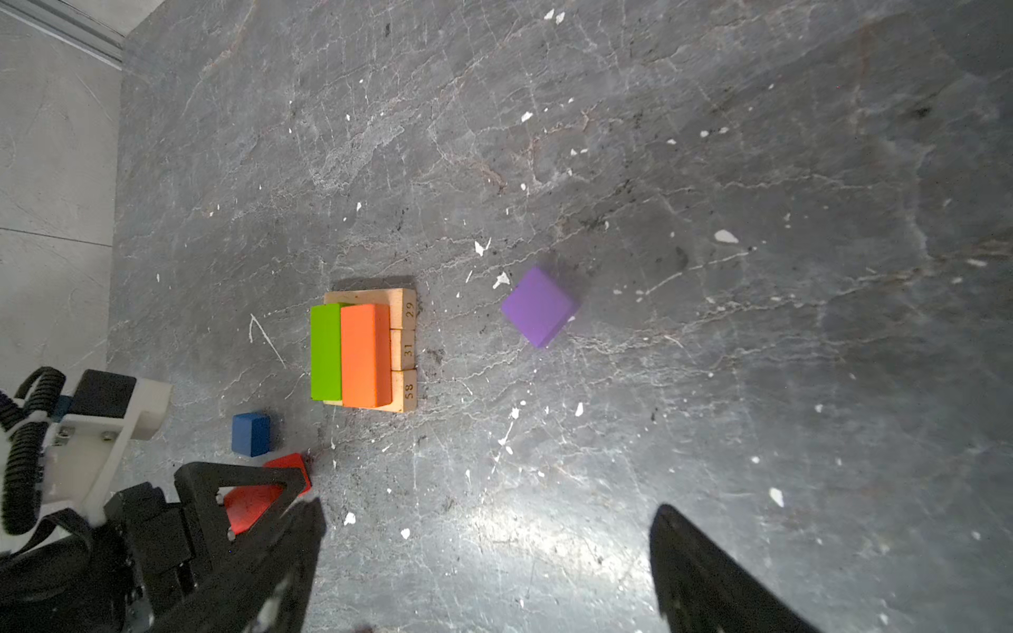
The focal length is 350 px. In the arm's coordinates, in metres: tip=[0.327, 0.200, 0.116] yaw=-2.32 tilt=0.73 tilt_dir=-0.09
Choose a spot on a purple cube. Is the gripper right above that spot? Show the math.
Purple cube: at (540, 308)
Going straight down, the gripper lands at: (576, 435)
Gap right in the image: about -0.013 m
Gap up in the image: about 0.062 m
Image right, in the arm's axes = (cos(yaw), sin(yaw)) = (cos(-2.32), sin(-2.32)) = (-0.681, -0.732)
Image up, in the arm's axes = (-sin(yaw), cos(yaw)) = (0.732, -0.681)
Move = gap right * image right + gap up * image up = -0.013 * (-0.681, -0.732) + 0.062 * (0.732, -0.681) = (0.054, -0.033) m
New position = tip + move = (0.327, 0.200) + (0.054, -0.033) = (0.381, 0.167) m
Length of the move = sqrt(0.054^2 + (-0.033)^2) = 0.063 m
Lined up (within 0.02 m)? 0.063 >= 0.02, so no
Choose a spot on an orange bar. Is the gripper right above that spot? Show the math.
Orange bar: at (364, 319)
Going straight down, the gripper lands at: (576, 435)
Gap right in the image: about -0.122 m
Gap up in the image: about 0.060 m
Image right, in the arm's axes = (cos(yaw), sin(yaw)) = (cos(-2.32), sin(-2.32)) = (-0.681, -0.732)
Image up, in the arm's axes = (-sin(yaw), cos(yaw)) = (0.732, -0.681)
Move = gap right * image right + gap up * image up = -0.122 * (-0.681, -0.732) + 0.060 * (0.732, -0.681) = (0.127, 0.048) m
New position = tip + move = (0.327, 0.200) + (0.127, 0.048) = (0.454, 0.248) m
Length of the move = sqrt(0.127^2 + 0.048^2) = 0.136 m
Lined up (within 0.02 m)? 0.136 >= 0.02, so no
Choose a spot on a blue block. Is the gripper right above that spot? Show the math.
Blue block: at (251, 425)
Going straight down, the gripper lands at: (576, 435)
Gap right in the image: about -0.266 m
Gap up in the image: about -0.015 m (measured parallel to the ground, though from here the point appears above the landing spot)
Image right, in the arm's axes = (cos(yaw), sin(yaw)) = (cos(-2.32), sin(-2.32)) = (-0.681, -0.732)
Image up, in the arm's axes = (-sin(yaw), cos(yaw)) = (0.732, -0.681)
Move = gap right * image right + gap up * image up = -0.266 * (-0.681, -0.732) + (-0.015) * (0.732, -0.681) = (0.170, 0.205) m
New position = tip + move = (0.327, 0.200) + (0.170, 0.205) = (0.497, 0.405) m
Length of the move = sqrt(0.170^2 + 0.205^2) = 0.266 m
Lined up (within 0.02 m)? 0.266 >= 0.02, so no
